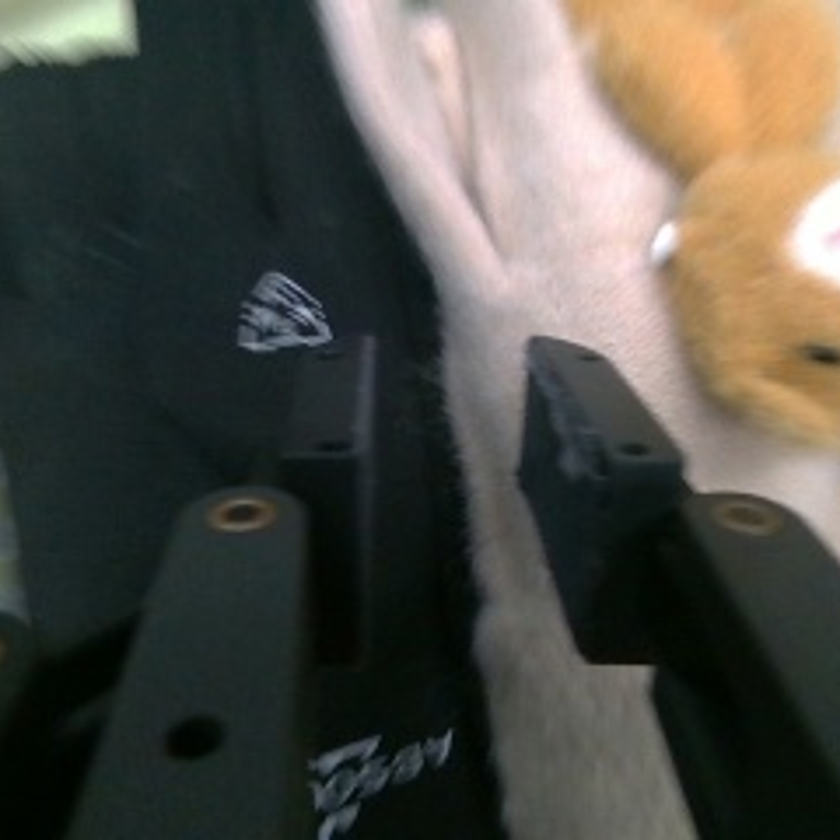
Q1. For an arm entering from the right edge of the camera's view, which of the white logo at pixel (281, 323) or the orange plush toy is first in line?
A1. the orange plush toy

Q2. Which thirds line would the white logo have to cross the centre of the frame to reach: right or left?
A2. right

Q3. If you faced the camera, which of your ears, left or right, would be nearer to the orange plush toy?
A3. left

